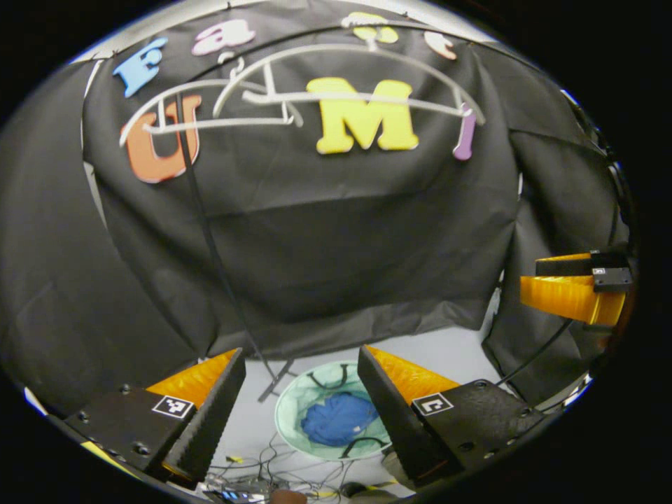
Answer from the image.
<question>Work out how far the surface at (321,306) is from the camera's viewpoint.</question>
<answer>Around 82.7 cm</answer>
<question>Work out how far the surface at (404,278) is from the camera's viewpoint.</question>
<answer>Around 82.6 cm</answer>
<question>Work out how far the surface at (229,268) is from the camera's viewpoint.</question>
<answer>Around 67.1 cm</answer>
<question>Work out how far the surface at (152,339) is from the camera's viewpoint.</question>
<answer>Around 61.1 cm</answer>
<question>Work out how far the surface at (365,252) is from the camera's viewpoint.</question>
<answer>Around 72.9 cm</answer>
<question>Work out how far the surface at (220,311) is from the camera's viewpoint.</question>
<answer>Around 81.8 cm</answer>
